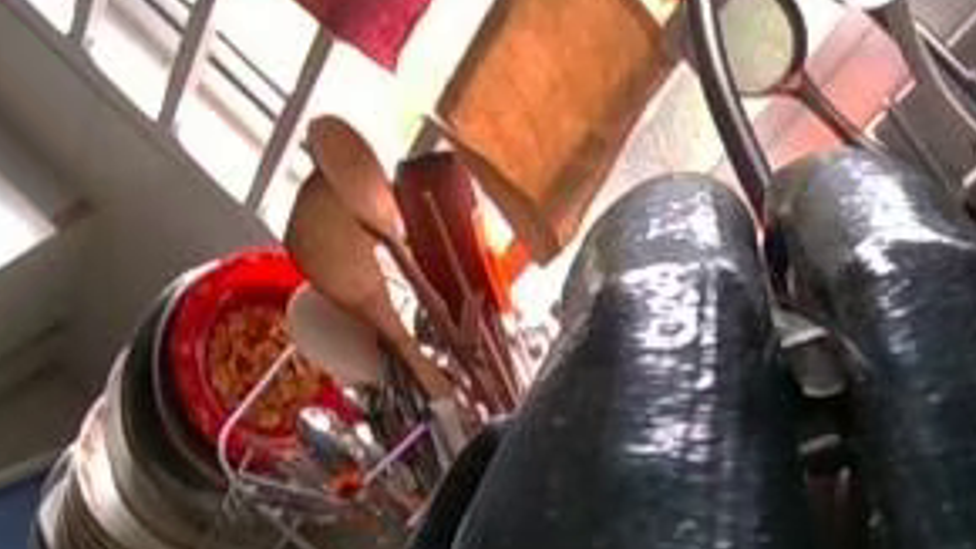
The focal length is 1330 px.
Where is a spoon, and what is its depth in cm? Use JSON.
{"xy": [334, 254], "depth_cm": 83.8}
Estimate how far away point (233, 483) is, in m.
0.834
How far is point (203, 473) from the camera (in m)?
0.883
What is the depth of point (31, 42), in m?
1.039
